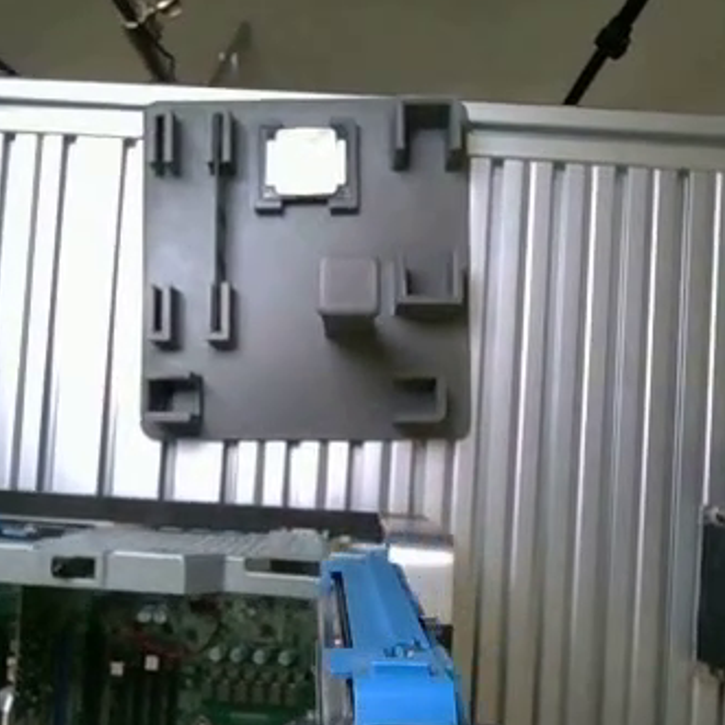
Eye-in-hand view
1. How wide is the grey holder plate, so I know how far to open the claw? (Unit: metres)
0.202 m
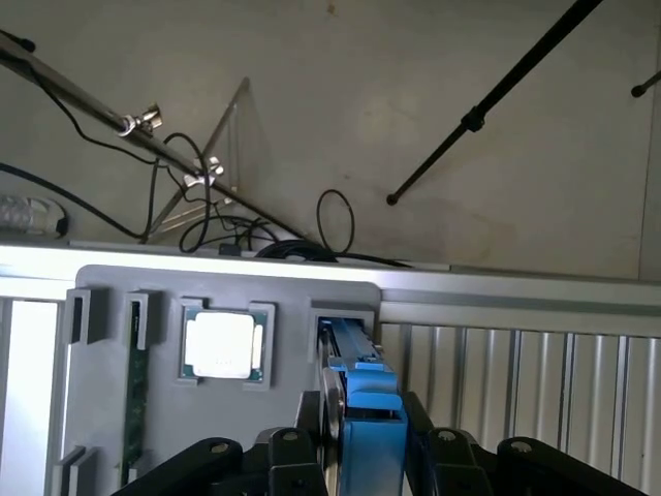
2. How wide is the square silver processor chip, so I know how far to open the claw? (Unit: metres)
0.044 m
